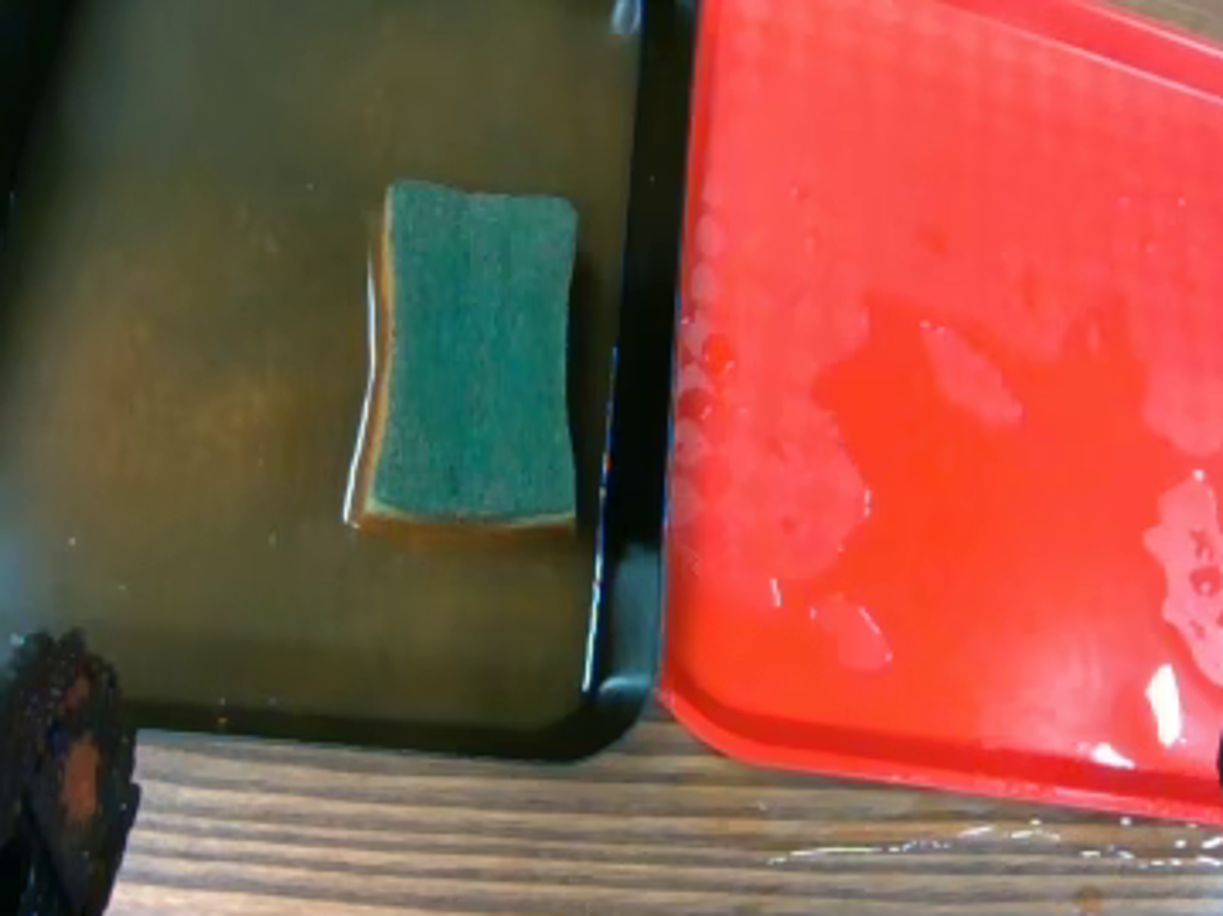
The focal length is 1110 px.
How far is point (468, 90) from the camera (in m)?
0.349
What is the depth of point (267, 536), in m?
0.285
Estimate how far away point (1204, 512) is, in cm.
38.8
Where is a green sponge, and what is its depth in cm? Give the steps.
Position in the image: (465, 423)
Edges: (464, 521), (472, 195)
Size in the image = √((472 − 464)² + (521 − 195)²) = 326 px
True size ≈ 8.9 cm
Distance = focal length × true size ÷ size in the image = 1110 × 8.9 ÷ 326 = 30.3 cm
